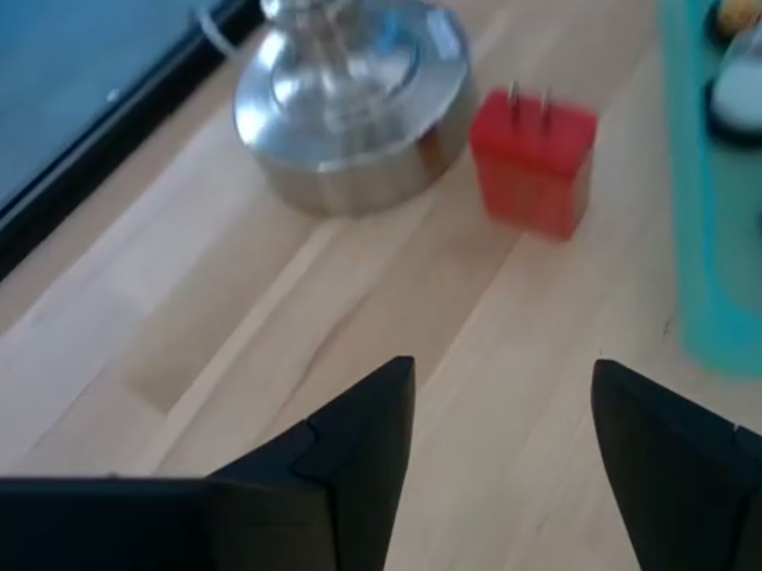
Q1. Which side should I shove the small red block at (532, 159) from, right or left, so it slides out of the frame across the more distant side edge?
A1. Right

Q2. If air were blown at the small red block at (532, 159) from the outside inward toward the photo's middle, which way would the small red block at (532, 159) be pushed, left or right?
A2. Left

